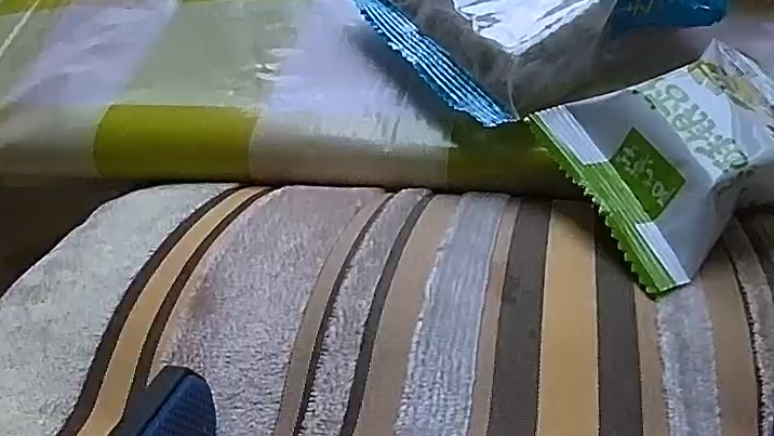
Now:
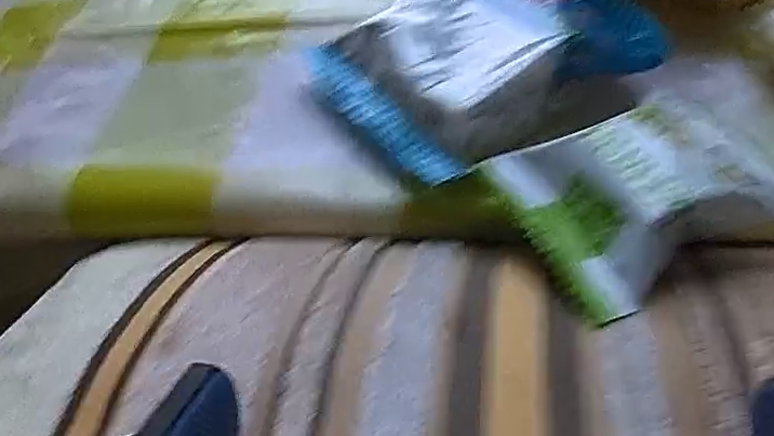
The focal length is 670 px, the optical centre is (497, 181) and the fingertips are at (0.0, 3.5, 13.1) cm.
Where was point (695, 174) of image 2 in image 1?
[753, 136]
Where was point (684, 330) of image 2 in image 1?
[740, 308]
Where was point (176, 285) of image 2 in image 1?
[206, 231]
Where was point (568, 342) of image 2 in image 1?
[620, 312]
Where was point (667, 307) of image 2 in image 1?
[722, 281]
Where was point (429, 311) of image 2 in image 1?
[475, 270]
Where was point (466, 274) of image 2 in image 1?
[513, 230]
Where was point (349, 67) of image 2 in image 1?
[396, 9]
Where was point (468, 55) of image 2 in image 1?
out of view
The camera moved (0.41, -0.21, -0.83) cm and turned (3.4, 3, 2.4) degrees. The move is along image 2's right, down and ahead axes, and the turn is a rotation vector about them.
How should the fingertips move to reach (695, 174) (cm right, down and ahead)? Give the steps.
Match in image 1: (753, 136)
Lens distortion: too large to triangulate
Depth ≈ 15.6 cm
Right of the camera ≈ 4.8 cm
Down from the camera ≈ -0.2 cm
From the fingertips = (right, down, depth) - fingertips = (4.8, -0.2, 15.6) - (0.0, 3.5, 13.1) = (4.8, -3.7, 2.5) cm
Between the fingers? no
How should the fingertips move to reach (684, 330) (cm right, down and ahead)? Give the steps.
Match in image 1: (740, 308)
Lens distortion: too large to triangulate
Depth ≈ 14.2 cm
Right of the camera ≈ 4.1 cm
Down from the camera ≈ 3.3 cm
From the fingertips = (right, down, depth) - fingertips = (4.1, 3.3, 14.2) - (0.0, 3.5, 13.1) = (4.1, -0.2, 1.1) cm
Between the fingers? maybe
